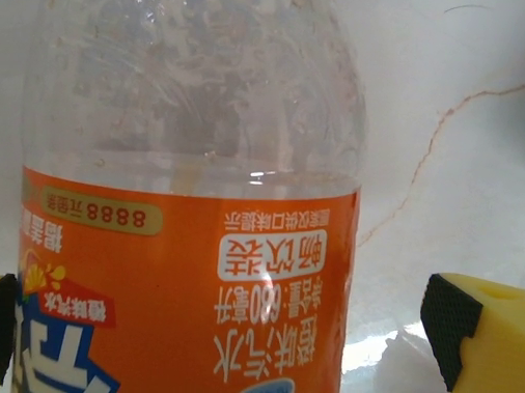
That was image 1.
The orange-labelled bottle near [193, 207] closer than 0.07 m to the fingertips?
yes

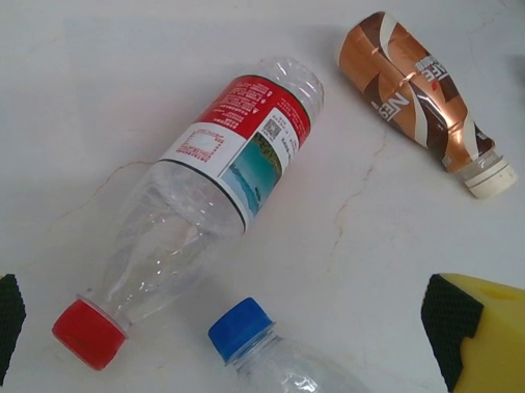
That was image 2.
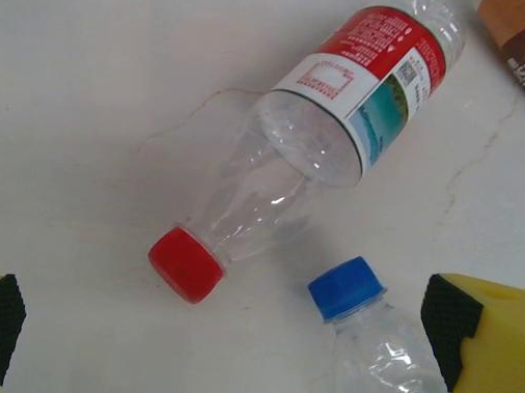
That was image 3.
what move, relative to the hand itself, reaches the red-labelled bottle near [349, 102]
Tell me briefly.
I'd say 0.062 m right, 0.005 m up and 0.115 m forward.

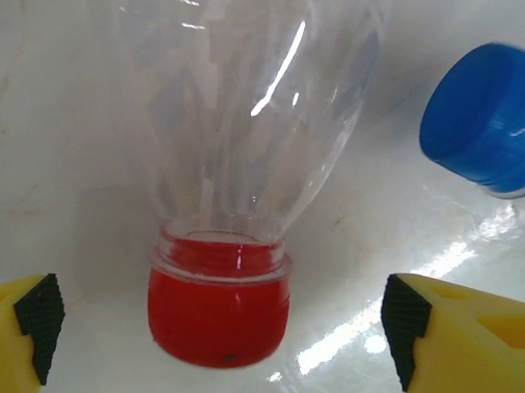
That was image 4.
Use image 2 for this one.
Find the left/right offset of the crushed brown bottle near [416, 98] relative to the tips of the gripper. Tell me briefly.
Close to 0.149 m right.

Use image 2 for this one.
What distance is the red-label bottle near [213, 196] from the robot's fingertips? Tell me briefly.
Estimated at 0.127 m.

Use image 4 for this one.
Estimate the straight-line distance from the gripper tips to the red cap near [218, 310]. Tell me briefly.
Estimated at 0.014 m.

